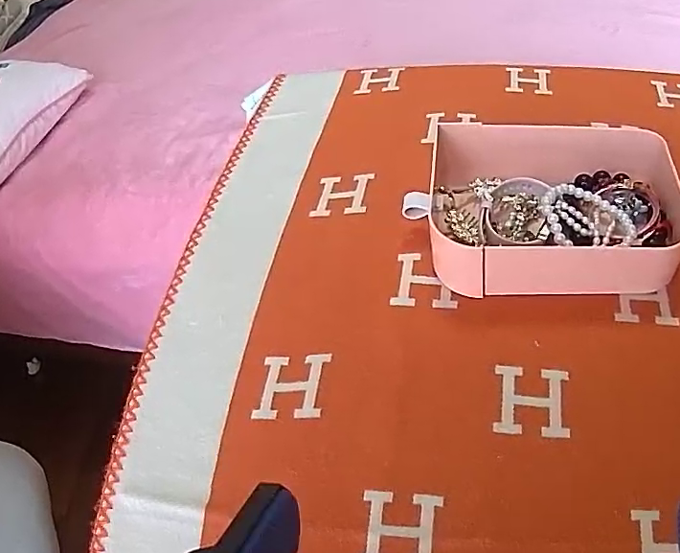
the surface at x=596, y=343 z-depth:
0.35 m
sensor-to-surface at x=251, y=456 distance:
0.35 m
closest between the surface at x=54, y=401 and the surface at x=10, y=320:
the surface at x=10, y=320
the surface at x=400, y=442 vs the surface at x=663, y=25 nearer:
the surface at x=400, y=442
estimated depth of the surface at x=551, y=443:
0.31 m
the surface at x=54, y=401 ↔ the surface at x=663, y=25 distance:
1.45 m
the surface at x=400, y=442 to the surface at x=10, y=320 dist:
0.88 m
